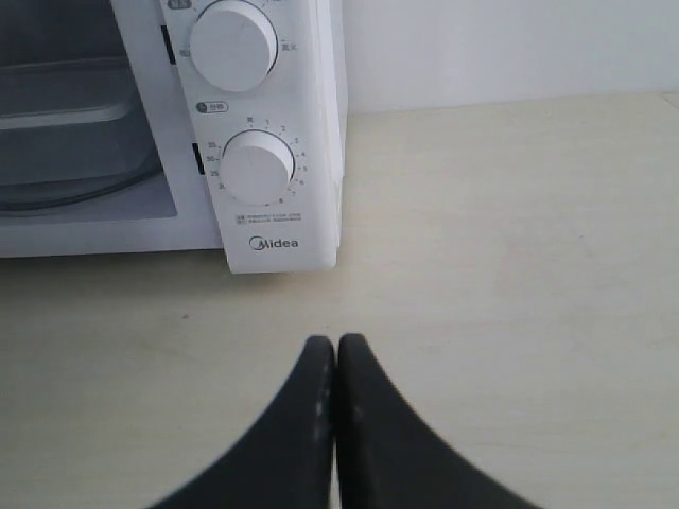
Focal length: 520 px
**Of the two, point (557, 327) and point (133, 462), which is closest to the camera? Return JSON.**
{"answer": "point (133, 462)"}

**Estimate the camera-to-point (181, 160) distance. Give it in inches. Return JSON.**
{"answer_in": 14.9}

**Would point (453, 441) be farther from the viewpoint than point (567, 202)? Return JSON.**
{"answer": false}

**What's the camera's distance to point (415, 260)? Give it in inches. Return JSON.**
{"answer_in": 17.0}

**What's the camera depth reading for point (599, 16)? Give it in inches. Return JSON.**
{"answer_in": 23.6}

